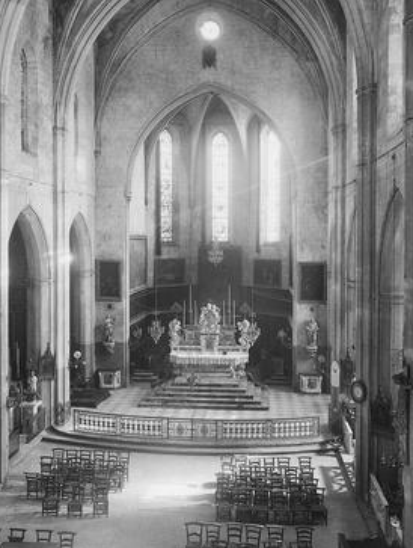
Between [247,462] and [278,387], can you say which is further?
[278,387]

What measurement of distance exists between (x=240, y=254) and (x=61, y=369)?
14879 millimetres

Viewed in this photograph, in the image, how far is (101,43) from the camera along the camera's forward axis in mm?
31896

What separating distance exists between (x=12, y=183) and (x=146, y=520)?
1009 cm

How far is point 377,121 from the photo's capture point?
19127mm

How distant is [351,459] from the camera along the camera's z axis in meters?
23.3

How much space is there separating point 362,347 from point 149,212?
20.5 metres

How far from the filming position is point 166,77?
3262cm

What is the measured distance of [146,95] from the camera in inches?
1285

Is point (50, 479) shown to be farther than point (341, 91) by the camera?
No

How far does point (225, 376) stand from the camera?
31.0 m

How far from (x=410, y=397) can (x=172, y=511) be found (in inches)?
318

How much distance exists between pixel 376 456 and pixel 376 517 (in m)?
1.48

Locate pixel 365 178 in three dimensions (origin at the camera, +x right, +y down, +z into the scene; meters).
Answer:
(4.09, -2.45, 19.63)

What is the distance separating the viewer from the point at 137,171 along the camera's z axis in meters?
36.8

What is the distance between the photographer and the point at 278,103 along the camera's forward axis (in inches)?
1272

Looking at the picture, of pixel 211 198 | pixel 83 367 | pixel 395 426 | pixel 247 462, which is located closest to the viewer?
pixel 395 426

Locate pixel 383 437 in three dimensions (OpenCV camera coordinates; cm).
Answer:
(392, 358, 1738)

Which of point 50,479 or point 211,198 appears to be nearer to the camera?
point 50,479

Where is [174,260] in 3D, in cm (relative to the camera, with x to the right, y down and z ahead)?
(-167, -72, 3970)

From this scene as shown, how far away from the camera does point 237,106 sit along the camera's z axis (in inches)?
1490

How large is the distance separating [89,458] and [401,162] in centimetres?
1207

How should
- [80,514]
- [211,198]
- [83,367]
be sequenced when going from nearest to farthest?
[80,514]
[83,367]
[211,198]
